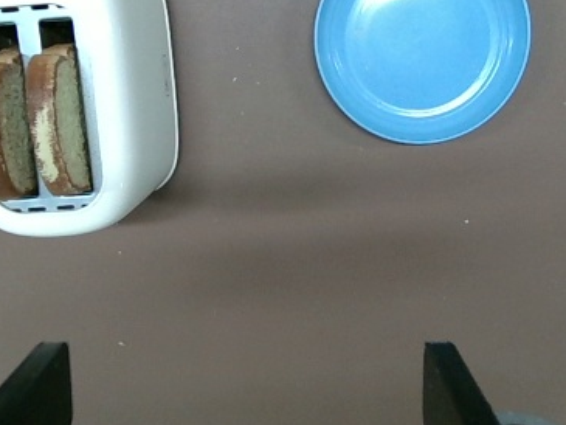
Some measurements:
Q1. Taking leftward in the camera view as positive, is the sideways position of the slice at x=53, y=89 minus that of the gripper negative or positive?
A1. Positive.

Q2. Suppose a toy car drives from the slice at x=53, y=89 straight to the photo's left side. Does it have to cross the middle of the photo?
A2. No.

